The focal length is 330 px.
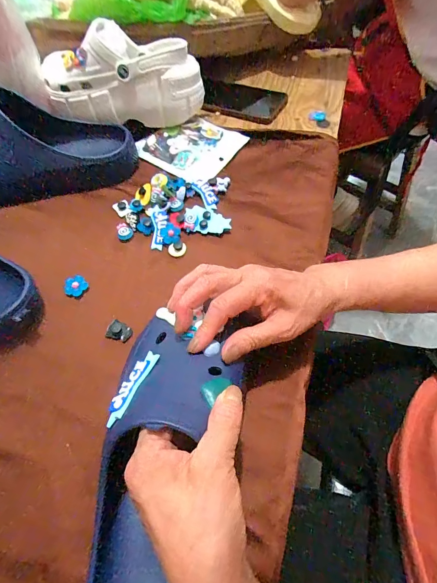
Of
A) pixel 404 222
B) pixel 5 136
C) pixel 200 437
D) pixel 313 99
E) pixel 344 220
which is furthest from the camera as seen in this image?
pixel 404 222

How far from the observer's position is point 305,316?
27.7cm

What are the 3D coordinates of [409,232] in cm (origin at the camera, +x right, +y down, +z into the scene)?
(66.3, -20.5, 115.5)

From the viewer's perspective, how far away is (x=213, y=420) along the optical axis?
0.689ft

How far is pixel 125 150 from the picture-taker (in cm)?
46.8

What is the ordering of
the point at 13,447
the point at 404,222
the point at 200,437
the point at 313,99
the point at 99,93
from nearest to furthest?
the point at 200,437
the point at 13,447
the point at 99,93
the point at 313,99
the point at 404,222

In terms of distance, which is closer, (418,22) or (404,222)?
(418,22)

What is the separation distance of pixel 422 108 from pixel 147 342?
70.3 cm

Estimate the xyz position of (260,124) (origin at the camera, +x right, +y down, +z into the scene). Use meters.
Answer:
(0.065, -0.258, 0.521)

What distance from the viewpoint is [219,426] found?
8.19 inches

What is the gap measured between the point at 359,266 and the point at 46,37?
1.888 ft

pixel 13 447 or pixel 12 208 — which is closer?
pixel 13 447

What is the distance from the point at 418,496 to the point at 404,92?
26.11 inches

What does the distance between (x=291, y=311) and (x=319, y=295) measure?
1.28 inches

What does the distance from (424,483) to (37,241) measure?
20.58 inches

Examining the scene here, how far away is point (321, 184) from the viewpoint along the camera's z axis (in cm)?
43.7

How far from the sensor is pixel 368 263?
0.333 meters

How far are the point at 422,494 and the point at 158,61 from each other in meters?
0.570

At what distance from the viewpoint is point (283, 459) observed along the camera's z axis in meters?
0.282

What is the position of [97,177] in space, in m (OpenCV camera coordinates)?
(-0.165, -0.155, 0.461)

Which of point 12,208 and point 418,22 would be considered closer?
point 12,208

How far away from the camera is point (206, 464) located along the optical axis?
193 mm

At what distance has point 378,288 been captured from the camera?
1.028 ft
